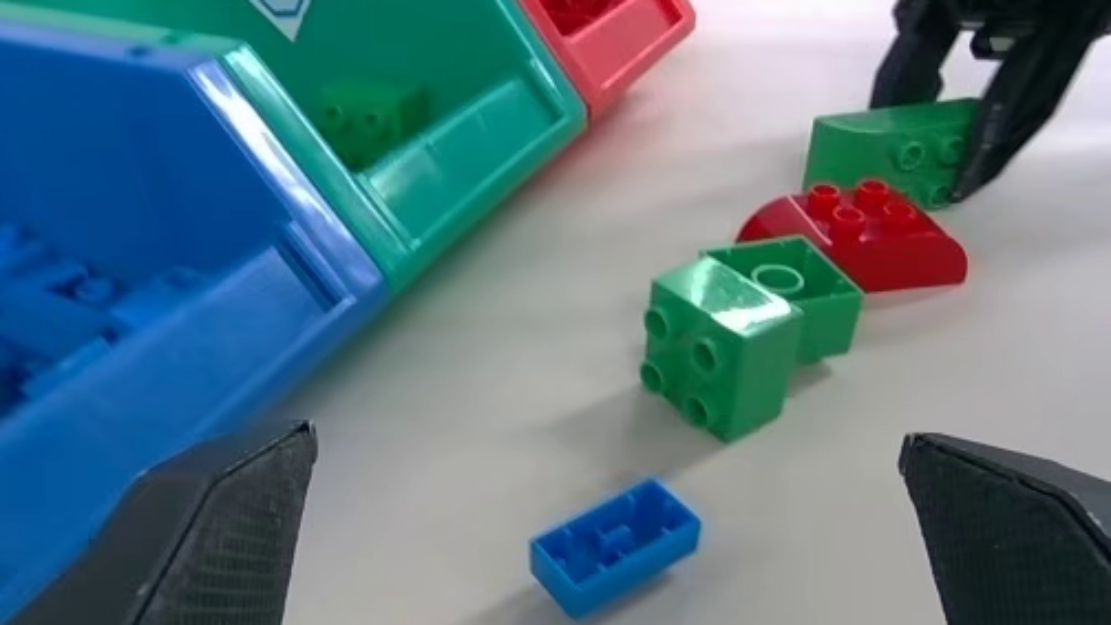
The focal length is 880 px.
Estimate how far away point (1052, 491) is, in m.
0.076
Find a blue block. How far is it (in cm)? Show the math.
Position in the image: (615, 546)
Edges: (544, 587), (690, 509)
Size in pixels = √((690 − 544)² + (587 − 509)²) = 166 px
True size ≈ 3.3 cm
Depth = focal length × true size ÷ size in pixels = 880 × 3.3 ÷ 166 = 17.5 cm
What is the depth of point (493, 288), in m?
0.264
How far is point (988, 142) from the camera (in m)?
0.279
